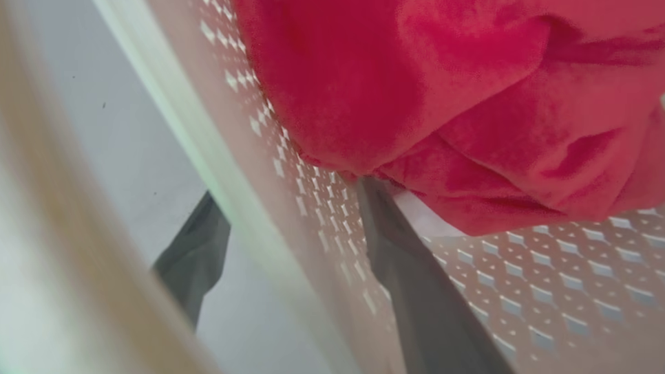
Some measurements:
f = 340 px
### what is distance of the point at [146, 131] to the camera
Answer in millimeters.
That's 219 millimeters.

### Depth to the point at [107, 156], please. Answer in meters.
Close to 0.223 meters.

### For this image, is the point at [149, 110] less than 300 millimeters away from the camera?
yes

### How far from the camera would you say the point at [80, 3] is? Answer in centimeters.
I'd estimate 19.1 centimeters.

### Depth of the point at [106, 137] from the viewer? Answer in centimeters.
Close to 21.9 centimeters.

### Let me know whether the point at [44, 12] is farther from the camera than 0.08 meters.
yes

